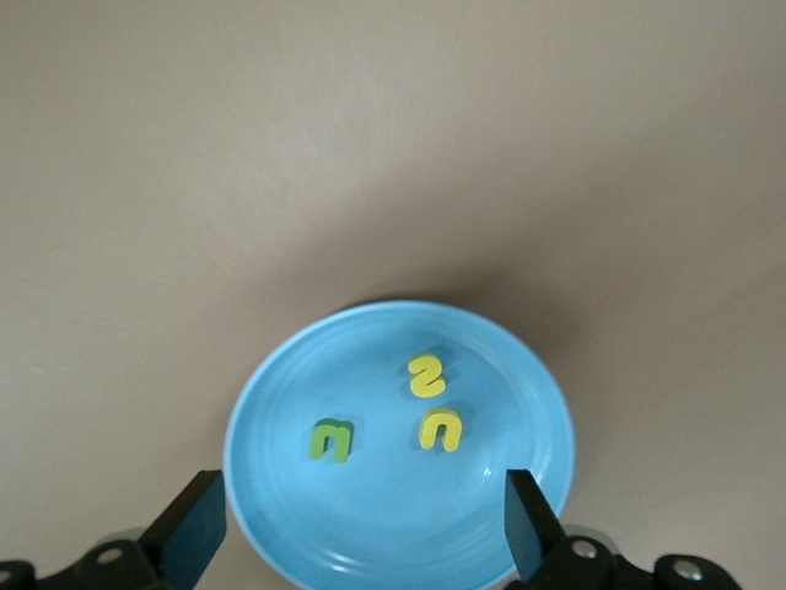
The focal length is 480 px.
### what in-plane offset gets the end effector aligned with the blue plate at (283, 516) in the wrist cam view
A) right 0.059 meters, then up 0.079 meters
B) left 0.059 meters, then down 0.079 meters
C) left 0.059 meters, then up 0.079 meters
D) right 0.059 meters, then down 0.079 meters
B)

